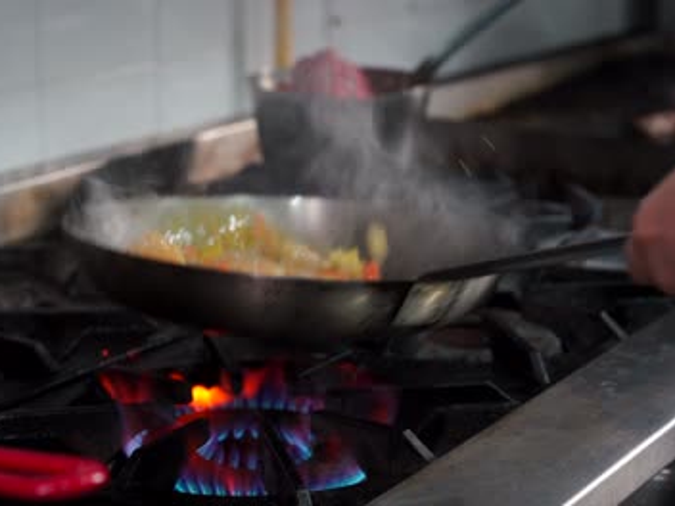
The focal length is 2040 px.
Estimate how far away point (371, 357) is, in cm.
134.7
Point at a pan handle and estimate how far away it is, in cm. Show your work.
Pixel: (528, 261)
Edges: (418, 280), (626, 242)
Apparent size = √((626 - 418)² + (280 - 242)²) = 211 px
True size ≈ 12.3 cm
Depth = focal length · true size / apparent size = 2040 · 12.3 / 211 = 118.9 cm
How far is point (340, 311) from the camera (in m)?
1.251
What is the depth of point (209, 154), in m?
1.778
